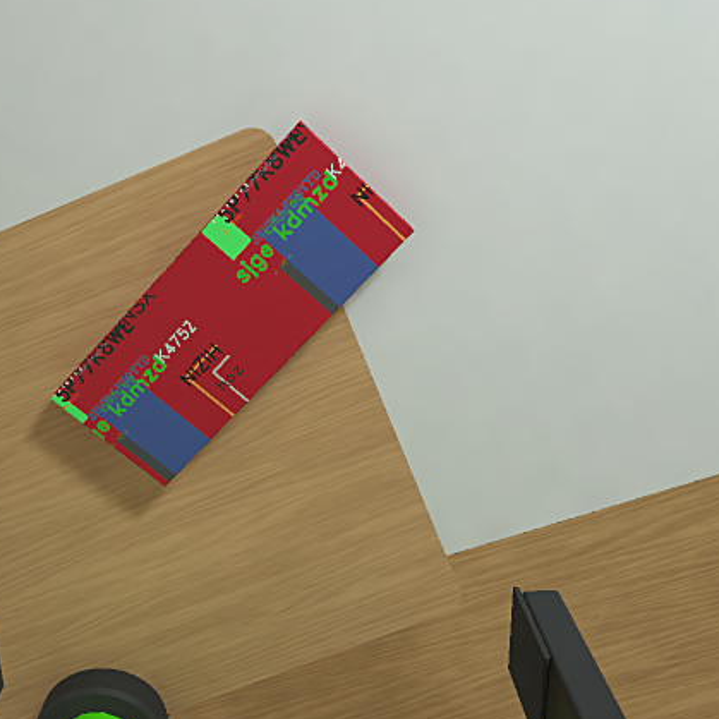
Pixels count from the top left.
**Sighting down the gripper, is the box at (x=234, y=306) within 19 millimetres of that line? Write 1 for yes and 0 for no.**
0

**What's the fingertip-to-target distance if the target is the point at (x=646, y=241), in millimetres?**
approx. 389 millimetres

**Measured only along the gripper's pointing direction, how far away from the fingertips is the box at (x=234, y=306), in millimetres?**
approx. 296 millimetres

